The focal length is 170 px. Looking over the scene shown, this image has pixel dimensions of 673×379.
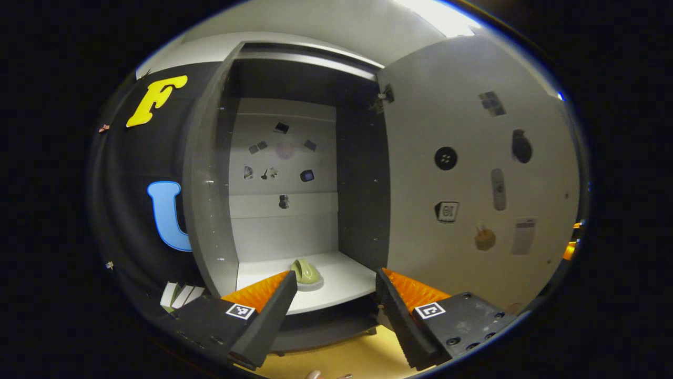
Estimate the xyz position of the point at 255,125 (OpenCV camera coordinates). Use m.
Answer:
(-0.260, -0.247, 0.470)

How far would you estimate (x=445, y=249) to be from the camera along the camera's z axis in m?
0.224

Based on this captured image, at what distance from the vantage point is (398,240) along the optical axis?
0.325m

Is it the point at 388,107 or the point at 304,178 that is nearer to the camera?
the point at 388,107

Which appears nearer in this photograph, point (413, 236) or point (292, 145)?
point (413, 236)

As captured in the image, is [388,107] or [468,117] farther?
[388,107]

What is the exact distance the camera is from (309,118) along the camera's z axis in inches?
21.17

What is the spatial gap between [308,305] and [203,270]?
0.705 ft

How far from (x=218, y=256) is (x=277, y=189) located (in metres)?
0.309

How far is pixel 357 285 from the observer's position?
1.122 feet

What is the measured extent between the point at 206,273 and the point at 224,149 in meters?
0.329

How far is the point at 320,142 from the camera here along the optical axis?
55.8cm

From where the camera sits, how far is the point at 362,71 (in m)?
0.312

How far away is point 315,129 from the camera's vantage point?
548 millimetres

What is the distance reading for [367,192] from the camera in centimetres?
43.4

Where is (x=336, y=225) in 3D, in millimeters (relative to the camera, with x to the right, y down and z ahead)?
(4, 137, 590)

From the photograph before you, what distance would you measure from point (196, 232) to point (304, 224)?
0.394 m

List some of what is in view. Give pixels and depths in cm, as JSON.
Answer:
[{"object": "cabinet door", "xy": [473, 173], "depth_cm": 18.3}]
